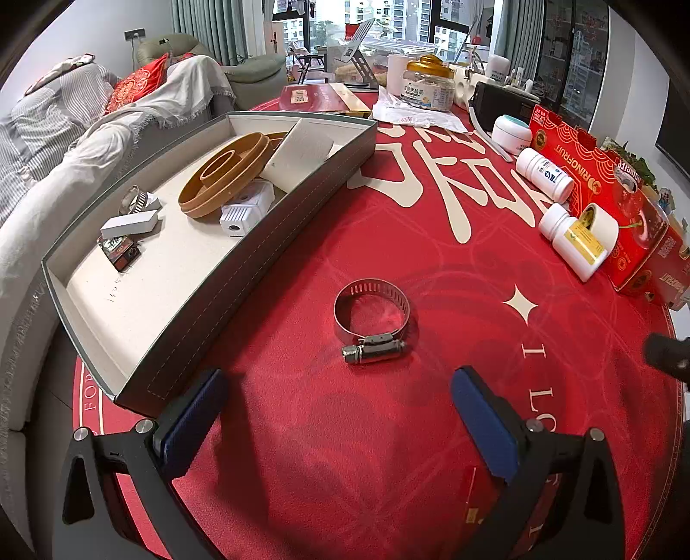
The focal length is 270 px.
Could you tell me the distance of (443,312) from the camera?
5.23 inches

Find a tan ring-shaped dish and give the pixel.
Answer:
[224,171]

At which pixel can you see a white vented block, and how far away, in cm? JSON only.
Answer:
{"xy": [245, 209], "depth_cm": 15.4}

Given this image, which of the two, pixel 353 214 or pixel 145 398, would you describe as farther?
pixel 353 214

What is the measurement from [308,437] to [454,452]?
0.063 m

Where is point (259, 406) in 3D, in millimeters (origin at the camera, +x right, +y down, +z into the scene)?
(-35, 49, 105)

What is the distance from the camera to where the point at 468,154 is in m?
0.260

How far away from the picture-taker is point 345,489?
0.278ft

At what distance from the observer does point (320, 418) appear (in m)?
0.103

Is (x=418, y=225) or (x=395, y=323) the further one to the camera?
(x=418, y=225)

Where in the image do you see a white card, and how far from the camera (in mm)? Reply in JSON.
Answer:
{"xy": [302, 154], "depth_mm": 150}

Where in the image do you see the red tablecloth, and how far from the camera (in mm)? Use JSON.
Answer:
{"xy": [389, 431], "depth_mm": 99}

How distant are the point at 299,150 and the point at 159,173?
7.41 inches

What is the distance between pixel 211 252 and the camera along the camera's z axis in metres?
0.154

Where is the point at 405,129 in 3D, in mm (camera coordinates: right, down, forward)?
(89, -221, 297)

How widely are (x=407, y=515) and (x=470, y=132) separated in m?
0.455

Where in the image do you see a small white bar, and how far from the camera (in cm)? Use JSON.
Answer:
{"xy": [130, 223], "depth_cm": 15.3}

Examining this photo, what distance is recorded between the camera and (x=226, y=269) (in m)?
0.111

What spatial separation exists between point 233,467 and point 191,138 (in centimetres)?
32.3

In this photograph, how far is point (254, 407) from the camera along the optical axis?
0.343 feet

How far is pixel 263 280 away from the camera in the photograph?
0.476 ft
